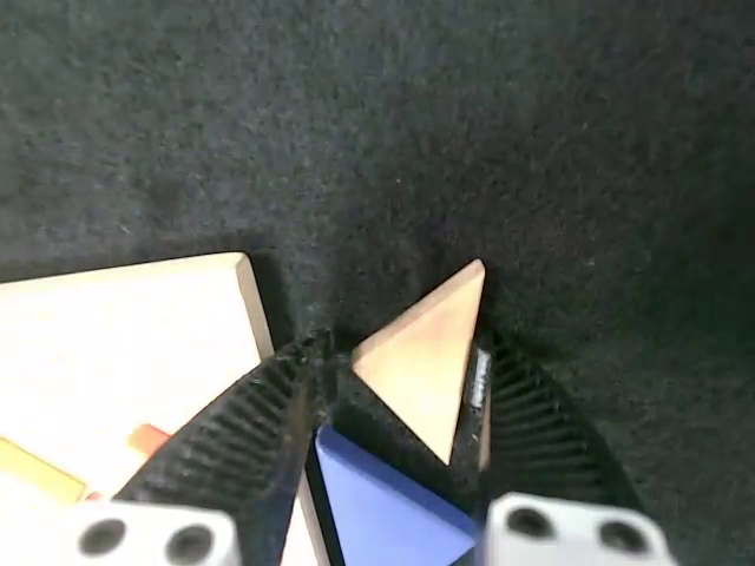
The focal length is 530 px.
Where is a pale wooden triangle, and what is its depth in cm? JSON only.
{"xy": [427, 348], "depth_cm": 11.4}
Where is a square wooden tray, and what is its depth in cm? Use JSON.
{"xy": [155, 317], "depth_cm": 11.7}
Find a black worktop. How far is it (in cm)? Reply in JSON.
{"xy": [473, 143], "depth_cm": 10.0}
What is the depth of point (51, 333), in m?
0.122
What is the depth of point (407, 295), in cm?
11.5
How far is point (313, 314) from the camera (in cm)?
11.9
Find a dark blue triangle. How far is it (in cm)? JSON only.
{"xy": [378, 502], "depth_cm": 13.0}
